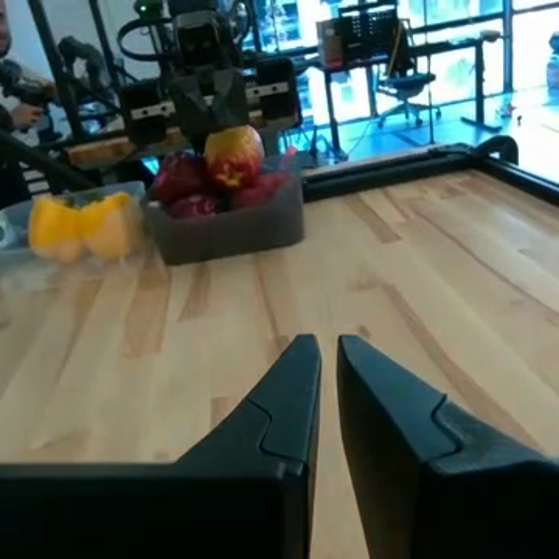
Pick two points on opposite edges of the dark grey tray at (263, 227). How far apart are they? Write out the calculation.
Real size ≈ 18.3 cm
Edges: (150, 231), (302, 208)
Size in pixels = √((302 - 150)² + (231 - 208)²) = 154 px
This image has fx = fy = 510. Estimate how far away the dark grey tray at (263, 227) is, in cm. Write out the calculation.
Distance from the camera = focal length · real size / size in pixels = 510 · 18.3 / 154 = 60.6 cm
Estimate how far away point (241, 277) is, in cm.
55.4
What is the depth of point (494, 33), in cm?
381.8
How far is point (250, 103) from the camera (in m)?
0.54
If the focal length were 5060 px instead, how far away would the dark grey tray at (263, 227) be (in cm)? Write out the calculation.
Distance from the camera = focal length · real size / size in pixels = 5060 · 18.3 / 154 = 601.3 cm
